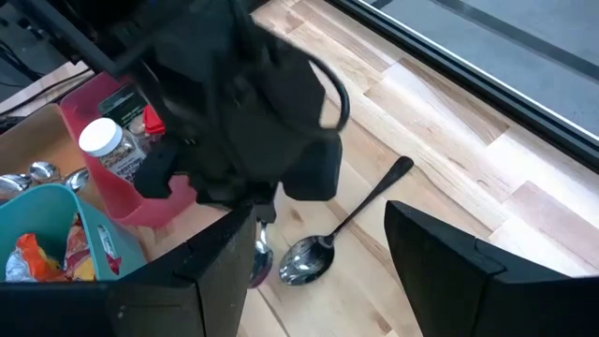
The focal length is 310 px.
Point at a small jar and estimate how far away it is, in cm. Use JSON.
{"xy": [107, 145], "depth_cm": 33.6}
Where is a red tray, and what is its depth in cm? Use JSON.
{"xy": [89, 107], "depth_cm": 47.1}
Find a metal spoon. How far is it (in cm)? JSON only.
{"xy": [322, 248], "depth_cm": 33.5}
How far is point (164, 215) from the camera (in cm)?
38.0
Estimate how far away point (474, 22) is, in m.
1.61
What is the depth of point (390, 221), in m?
0.10
